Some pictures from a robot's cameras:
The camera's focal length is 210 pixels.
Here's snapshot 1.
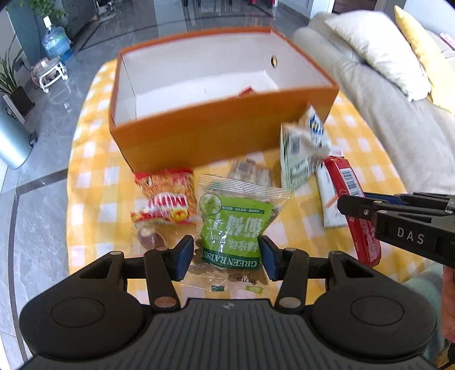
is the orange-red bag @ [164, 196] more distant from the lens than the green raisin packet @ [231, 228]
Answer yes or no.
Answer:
Yes.
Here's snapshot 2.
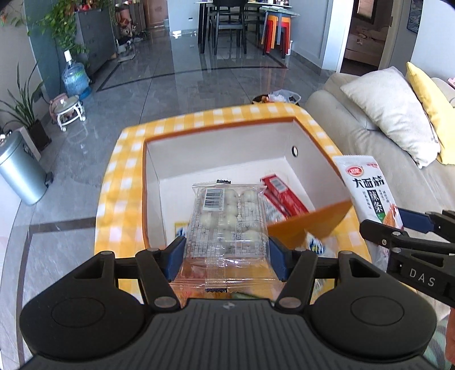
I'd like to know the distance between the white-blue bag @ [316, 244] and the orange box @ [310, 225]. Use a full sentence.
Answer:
The Euclidean distance from the white-blue bag @ [316, 244] to the orange box @ [310, 225] measures 3.0 centimeters.
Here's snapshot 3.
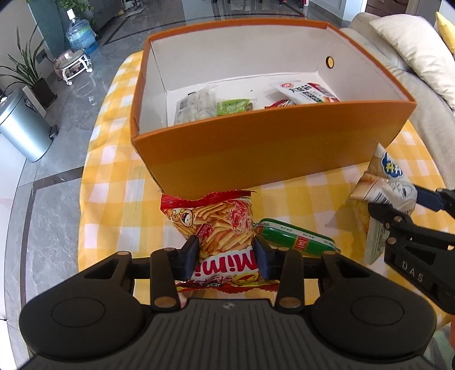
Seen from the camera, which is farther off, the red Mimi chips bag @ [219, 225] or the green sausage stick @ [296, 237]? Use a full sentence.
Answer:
Of the two, the red Mimi chips bag @ [219, 225] and the green sausage stick @ [296, 237], the farther is the green sausage stick.
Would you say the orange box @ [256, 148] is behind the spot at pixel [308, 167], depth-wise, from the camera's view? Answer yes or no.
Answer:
No.
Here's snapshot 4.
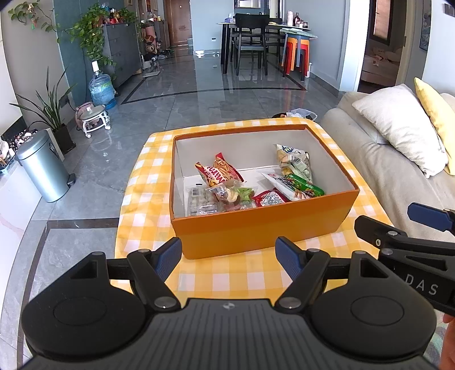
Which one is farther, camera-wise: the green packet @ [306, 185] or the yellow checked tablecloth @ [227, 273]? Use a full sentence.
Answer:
In terms of distance to the camera, between the green packet @ [306, 185] and the yellow checked tablecloth @ [227, 273] the larger belongs to the green packet.
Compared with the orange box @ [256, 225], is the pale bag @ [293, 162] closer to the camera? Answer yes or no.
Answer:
No.
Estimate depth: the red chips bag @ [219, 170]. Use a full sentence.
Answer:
The red chips bag @ [219, 170] has a depth from the camera of 39.5 centimeters.
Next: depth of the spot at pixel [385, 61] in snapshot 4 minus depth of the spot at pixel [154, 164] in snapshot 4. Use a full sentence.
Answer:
The depth of the spot at pixel [385, 61] in snapshot 4 minus the depth of the spot at pixel [154, 164] in snapshot 4 comes out to 169.4 centimeters.
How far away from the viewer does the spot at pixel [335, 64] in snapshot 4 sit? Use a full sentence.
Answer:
Along the camera's viewing axis, the spot at pixel [335, 64] in snapshot 4 is 184.5 centimeters out.
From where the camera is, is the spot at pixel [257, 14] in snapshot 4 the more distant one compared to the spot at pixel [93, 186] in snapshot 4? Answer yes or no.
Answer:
Yes.
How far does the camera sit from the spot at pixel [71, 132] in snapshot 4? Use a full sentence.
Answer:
The camera sees the spot at pixel [71, 132] in snapshot 4 at a depth of 160.1 centimeters.
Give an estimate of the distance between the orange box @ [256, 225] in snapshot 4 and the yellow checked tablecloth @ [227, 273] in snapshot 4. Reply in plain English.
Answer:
Straight-line distance, the orange box @ [256, 225] in snapshot 4 to the yellow checked tablecloth @ [227, 273] in snapshot 4: 9.9 centimeters.
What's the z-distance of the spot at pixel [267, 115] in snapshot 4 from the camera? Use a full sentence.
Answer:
By my estimate, the spot at pixel [267, 115] in snapshot 4 is 159.1 centimeters from the camera.
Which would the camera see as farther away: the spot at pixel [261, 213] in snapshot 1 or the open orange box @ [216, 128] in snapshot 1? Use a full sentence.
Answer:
Comparing the open orange box @ [216, 128] in snapshot 1 and the spot at pixel [261, 213] in snapshot 1, the more distant object is the open orange box @ [216, 128] in snapshot 1.
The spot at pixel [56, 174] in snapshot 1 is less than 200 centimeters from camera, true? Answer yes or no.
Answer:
Yes.
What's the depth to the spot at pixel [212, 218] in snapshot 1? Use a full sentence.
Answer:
In camera coordinates, the spot at pixel [212, 218] in snapshot 1 has a depth of 14.2 centimeters.
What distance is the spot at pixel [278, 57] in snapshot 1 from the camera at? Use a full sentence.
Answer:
The camera sees the spot at pixel [278, 57] in snapshot 1 at a depth of 34.3 centimeters.
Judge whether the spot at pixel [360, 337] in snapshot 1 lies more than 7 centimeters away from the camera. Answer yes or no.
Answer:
No.
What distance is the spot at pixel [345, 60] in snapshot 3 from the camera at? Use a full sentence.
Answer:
The distance from the camera to the spot at pixel [345, 60] in snapshot 3 is 24.6 centimeters.
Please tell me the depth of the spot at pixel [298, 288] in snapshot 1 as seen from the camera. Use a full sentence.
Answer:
The distance between the lens and the spot at pixel [298, 288] in snapshot 1 is 6.8 centimeters.
